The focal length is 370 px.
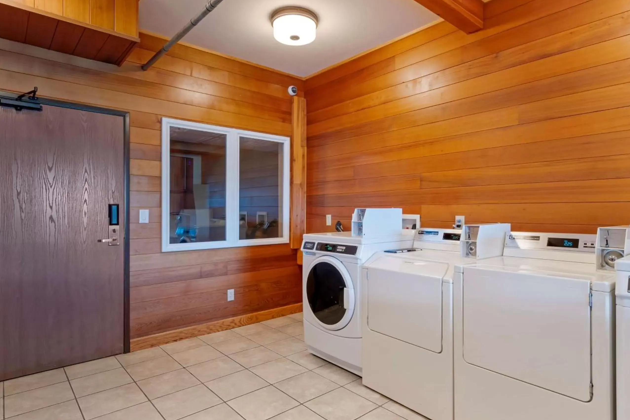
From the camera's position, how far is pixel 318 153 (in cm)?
415

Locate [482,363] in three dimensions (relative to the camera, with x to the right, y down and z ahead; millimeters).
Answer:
(850, 782, 1836)

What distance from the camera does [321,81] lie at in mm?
4122

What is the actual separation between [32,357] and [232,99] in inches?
109

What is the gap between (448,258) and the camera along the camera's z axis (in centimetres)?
236

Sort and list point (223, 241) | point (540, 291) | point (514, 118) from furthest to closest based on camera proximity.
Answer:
1. point (223, 241)
2. point (514, 118)
3. point (540, 291)

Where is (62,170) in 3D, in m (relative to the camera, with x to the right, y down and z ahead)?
(-1.93, -0.30, 2.80)

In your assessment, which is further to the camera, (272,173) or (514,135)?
(272,173)

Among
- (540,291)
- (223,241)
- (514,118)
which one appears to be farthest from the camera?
(223,241)

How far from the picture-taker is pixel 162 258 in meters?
3.28

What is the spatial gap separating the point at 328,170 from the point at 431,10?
187 centimetres

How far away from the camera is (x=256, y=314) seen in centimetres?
387

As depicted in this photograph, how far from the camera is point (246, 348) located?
3.15m

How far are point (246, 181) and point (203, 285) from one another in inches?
45.7

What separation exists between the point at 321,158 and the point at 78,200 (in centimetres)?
234

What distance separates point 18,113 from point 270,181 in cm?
223

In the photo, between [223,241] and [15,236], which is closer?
[15,236]

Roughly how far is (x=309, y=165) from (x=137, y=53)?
1.99 m

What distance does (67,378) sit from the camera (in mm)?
2619

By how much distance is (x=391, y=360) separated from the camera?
2.28 metres

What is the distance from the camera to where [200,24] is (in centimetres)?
309

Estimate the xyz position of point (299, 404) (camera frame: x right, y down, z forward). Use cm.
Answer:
(-9, 122, 226)

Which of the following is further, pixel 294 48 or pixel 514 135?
pixel 294 48
